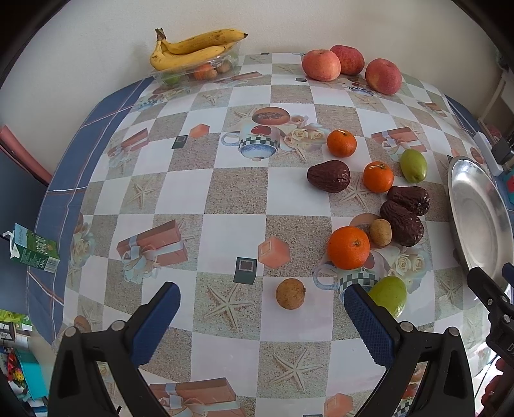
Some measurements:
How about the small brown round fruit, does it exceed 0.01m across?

Yes

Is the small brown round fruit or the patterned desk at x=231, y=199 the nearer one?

The small brown round fruit

